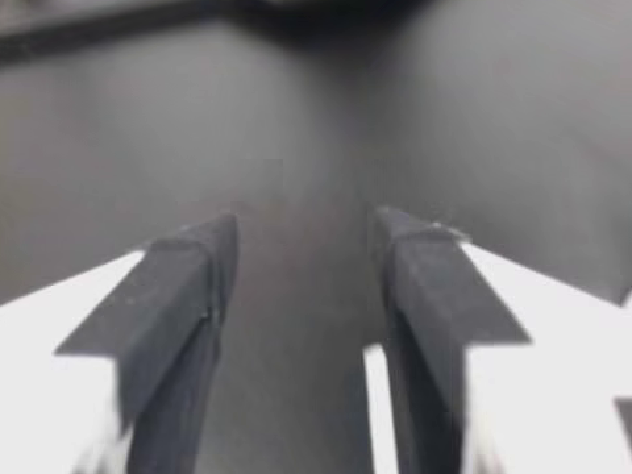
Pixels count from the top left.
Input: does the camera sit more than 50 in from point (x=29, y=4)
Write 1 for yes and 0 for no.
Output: 0
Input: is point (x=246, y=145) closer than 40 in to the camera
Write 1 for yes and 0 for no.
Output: 1
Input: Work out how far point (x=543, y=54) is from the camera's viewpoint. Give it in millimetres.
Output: 558 mm
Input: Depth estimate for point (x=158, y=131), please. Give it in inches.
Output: 22.9 in
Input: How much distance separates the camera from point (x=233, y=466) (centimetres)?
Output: 38.6 cm
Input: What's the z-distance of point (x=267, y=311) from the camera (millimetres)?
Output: 447 mm
